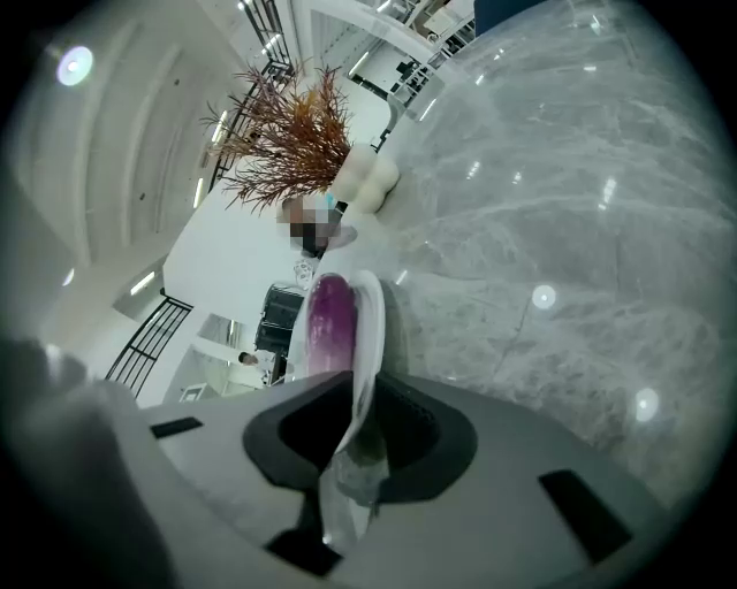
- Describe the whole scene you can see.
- You are in a bright, white indoor space, with your gripper holding the edge of a white plate that has a purple eggplant on it. Next to it is a shiny grey marbled surface, with a rounded white vase of branches standing further along. Chairs, black railings and ceiling lights are visible in the background, which appears tilted.
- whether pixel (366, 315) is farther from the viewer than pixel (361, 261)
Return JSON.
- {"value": false}
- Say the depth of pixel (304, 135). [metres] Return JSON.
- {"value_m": 0.174}
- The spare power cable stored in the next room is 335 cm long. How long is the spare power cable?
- 335 cm
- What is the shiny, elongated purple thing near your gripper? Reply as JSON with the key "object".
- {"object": "eggplant"}
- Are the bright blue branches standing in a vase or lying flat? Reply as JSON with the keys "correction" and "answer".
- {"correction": "the branches are reddish-brown, not bright blue", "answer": "standing in a vase"}
